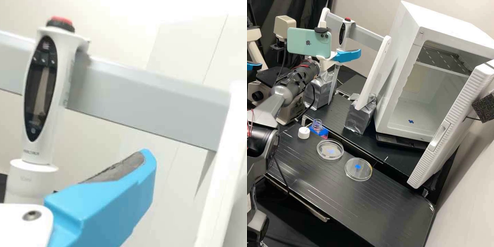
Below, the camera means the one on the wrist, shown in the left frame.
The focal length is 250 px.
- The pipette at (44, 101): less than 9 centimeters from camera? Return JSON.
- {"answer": false}
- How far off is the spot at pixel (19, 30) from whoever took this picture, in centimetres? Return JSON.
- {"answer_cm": 103.3}
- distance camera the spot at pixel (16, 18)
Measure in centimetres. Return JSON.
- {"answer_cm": 103.1}
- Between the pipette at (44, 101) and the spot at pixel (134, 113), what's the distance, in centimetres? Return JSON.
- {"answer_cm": 7.4}
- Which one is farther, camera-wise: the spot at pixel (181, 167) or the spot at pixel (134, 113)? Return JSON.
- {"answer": "spot at pixel (181, 167)"}
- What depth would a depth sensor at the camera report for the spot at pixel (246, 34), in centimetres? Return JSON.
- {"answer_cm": 28.8}
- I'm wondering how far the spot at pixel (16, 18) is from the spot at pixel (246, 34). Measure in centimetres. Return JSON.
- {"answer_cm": 100.4}
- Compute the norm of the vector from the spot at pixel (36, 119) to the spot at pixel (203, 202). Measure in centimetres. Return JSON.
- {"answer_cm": 14.7}
